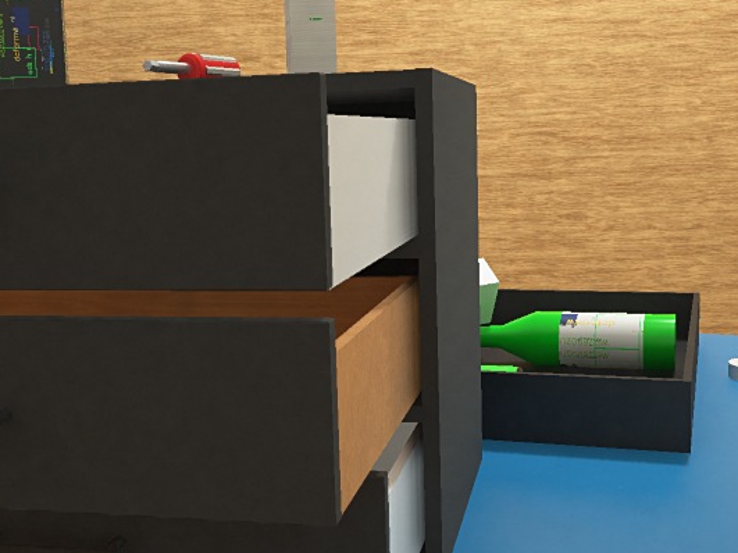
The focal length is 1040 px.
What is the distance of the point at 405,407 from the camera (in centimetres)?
74.3

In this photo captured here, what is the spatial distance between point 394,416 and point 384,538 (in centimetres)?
8.2

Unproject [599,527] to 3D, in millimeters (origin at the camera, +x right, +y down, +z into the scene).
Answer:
(193, 210, 882)

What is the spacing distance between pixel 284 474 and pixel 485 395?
0.63 m

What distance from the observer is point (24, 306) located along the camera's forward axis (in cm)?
88.9

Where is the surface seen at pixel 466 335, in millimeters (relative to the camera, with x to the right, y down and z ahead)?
(87, 53, 936)

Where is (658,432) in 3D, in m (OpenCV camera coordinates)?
(0.297, 0.161, 1.083)

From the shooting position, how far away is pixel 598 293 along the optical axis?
167.0cm

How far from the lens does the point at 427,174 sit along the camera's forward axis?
2.435ft

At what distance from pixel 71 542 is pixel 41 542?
23 mm

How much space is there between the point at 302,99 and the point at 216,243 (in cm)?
8.4

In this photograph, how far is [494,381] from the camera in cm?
112.9

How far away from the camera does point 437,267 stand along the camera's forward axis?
75.5cm

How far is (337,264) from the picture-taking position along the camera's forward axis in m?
0.54

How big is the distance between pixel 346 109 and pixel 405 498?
454 millimetres

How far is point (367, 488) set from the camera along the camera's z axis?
2.161 ft

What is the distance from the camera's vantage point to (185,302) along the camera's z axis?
859 millimetres

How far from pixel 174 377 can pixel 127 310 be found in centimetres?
35.0
